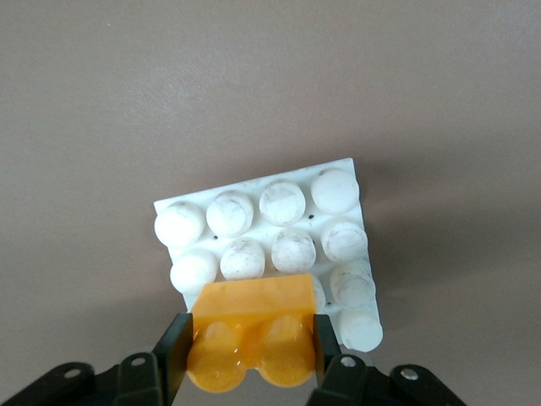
Which is further off, the yellow block at [253, 339] or point [229, 231]?
Point [229, 231].
Which is further off, point [261, 326] or point [360, 119]?
Point [360, 119].
Which is further off, point [34, 237] or point [211, 288]?
Point [34, 237].
Checking: how far is point [34, 237] from the yellow block at [253, 339]? Answer in cm.
17.0 cm.
